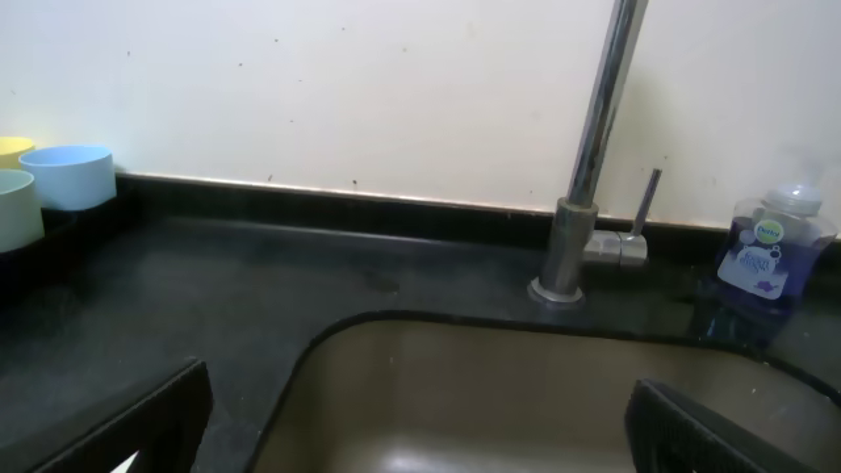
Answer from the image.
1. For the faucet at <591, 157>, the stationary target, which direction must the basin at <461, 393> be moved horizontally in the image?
right
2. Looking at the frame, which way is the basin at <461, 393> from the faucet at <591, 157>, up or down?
down
